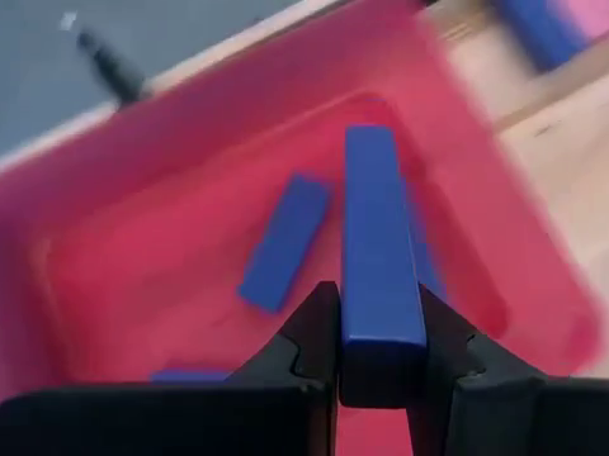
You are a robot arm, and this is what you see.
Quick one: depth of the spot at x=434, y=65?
187 millimetres.
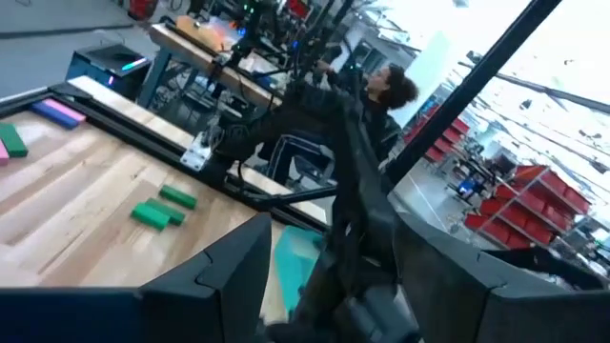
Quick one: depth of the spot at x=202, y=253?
72 millimetres.
